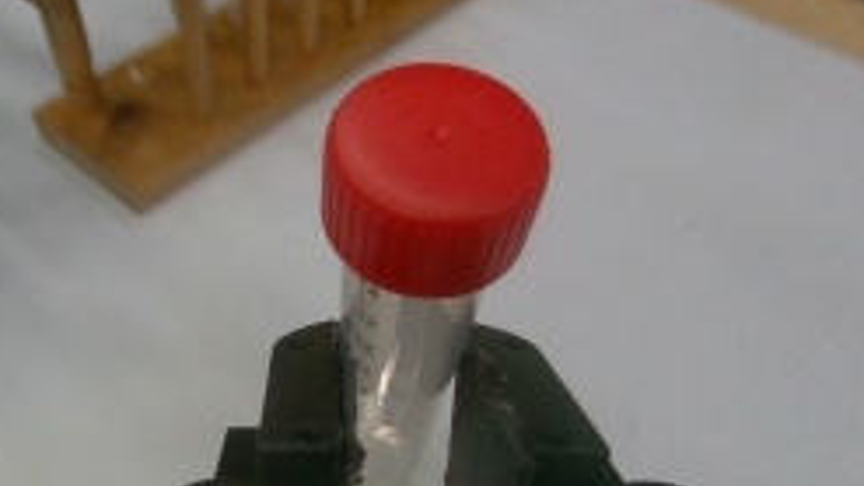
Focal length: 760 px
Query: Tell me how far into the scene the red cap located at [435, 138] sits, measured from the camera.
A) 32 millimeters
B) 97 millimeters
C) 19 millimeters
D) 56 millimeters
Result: D
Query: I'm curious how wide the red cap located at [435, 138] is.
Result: 16 millimeters
